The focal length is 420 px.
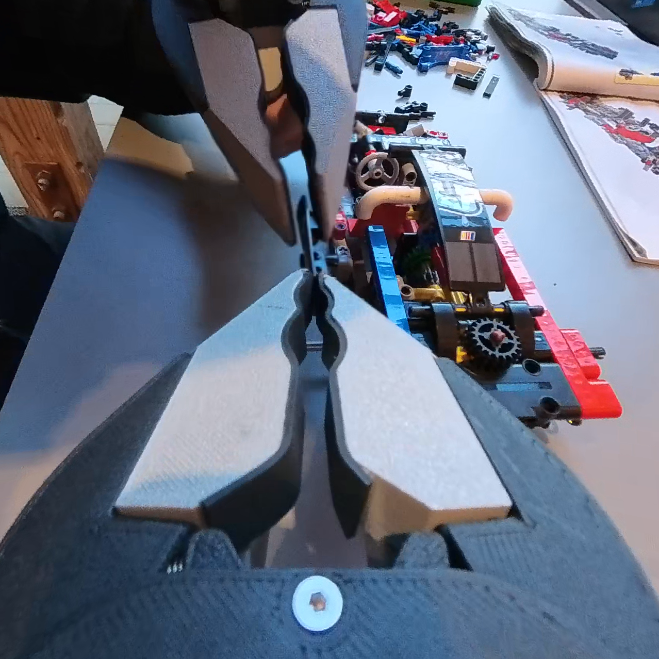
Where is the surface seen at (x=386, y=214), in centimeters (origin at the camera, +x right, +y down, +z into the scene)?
(2.8, -5.9, 20.9)

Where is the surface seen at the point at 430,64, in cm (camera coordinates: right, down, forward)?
(10.5, -27.7, 42.9)

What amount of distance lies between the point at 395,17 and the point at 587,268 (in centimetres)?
39.8

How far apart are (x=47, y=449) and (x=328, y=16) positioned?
0.218 m

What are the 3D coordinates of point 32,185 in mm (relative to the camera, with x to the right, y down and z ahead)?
(-778, -378, 1049)

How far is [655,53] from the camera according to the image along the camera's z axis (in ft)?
1.577

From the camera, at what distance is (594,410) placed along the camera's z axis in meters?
0.155

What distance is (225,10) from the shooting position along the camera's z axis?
173 mm

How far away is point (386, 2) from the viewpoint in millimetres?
522

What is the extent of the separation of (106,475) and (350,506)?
1.65 inches

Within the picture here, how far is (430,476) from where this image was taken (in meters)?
0.071

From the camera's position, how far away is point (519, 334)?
0.543ft

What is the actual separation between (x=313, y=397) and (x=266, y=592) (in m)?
0.144

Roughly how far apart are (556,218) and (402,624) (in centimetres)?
31.9

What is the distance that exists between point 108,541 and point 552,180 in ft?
1.237

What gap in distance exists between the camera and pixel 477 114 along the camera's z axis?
38.7 cm

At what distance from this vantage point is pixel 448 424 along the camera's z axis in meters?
0.081

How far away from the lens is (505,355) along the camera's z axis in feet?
0.500
